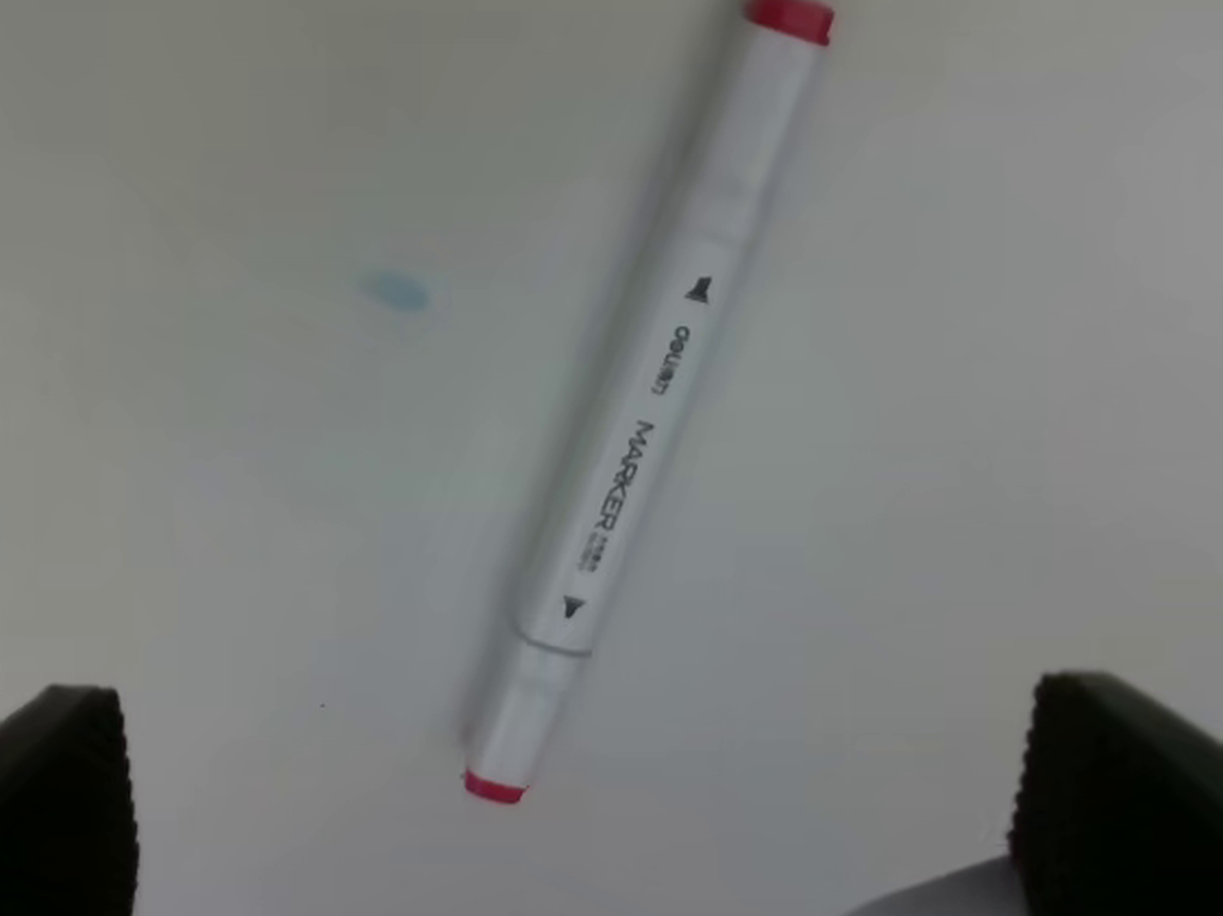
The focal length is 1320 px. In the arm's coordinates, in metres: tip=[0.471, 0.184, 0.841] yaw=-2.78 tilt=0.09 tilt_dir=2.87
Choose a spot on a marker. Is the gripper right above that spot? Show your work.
Marker: at (532, 697)
Where the gripper would land: (509, 297)
Error right in the image ≈ 0.003 m
Error up in the image ≈ -0.075 m
Image right, in the arm's axes = (cos(yaw), sin(yaw)) = (cos(-2.78), sin(-2.78)) = (-0.935, -0.354)
Image up, in the arm's axes = (-sin(yaw), cos(yaw)) = (0.354, -0.935)
Move = error right · image right + error up · image up = 0.003 · (-0.935, -0.354) + (-0.075) · (0.354, -0.935) = (-0.029, 0.069) m
New position = tip + move = (0.471, 0.184) + (-0.029, 0.069) = (0.442, 0.253) m
Length of the move = √((-0.029)² + 0.069²) = 0.075 m
Lined up (within 0.02 m)? 0.075 ≥ 0.02, so no
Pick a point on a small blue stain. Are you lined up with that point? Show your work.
Small blue stain: at (397, 292)
Where the gripper would land: (509, 297)
Error right in the image ≈ -0.019 m
Error up in the image ≈ 0.002 m
Image right, in the arm's axes = (cos(yaw), sin(yaw)) = (cos(-2.78), sin(-2.78)) = (-0.935, -0.354)
Image up, in the arm's axes = (-sin(yaw), cos(yaw)) = (0.354, -0.935)
Move = error right · image right + error up · image up = -0.019 · (-0.935, -0.354) + 0.002 · (0.354, -0.935) = (0.018, 0.005) m
New position = tip + move = (0.471, 0.184) + (0.018, 0.005) = (0.489, 0.189) m
Length of the move = √(0.018² + 0.005²) = 0.019 m
Lined up (within 0.02 m)? 0.019 < 0.02, so yes
